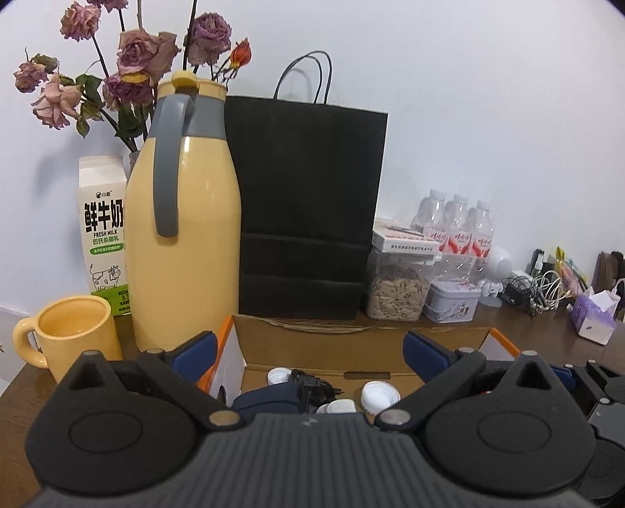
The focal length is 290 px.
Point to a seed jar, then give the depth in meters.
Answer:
(399, 289), 0.454 meters

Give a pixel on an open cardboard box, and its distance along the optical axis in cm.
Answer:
(344, 344), 31.2 cm

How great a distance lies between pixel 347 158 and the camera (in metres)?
0.39

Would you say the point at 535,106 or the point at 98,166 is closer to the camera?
the point at 98,166

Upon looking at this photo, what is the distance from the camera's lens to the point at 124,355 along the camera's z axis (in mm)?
292

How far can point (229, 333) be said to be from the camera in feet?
0.88

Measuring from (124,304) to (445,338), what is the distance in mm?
446

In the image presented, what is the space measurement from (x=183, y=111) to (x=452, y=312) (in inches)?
19.67

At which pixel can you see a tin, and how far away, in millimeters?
(453, 305), 472 millimeters

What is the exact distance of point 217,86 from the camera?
0.25 m

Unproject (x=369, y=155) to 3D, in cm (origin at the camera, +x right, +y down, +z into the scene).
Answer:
(8.3, -15.1, 39.1)

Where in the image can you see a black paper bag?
(305,211)

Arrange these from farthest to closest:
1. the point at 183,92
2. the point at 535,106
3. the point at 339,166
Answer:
the point at 535,106 → the point at 339,166 → the point at 183,92

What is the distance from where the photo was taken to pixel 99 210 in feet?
1.01

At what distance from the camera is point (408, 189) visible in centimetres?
54.4

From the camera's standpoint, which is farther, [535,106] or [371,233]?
[535,106]

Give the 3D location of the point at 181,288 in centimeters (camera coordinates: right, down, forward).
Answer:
(-12.8, 2.7, 26.8)

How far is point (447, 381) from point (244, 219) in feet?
1.24

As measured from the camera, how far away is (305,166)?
0.40m

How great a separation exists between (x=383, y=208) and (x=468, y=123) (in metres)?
0.28

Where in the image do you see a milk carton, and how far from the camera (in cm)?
(104,235), 32.2 cm

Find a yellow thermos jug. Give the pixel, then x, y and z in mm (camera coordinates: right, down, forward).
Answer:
[184,242], at (-119, -18, 256)

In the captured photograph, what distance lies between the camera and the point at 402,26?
0.43 m
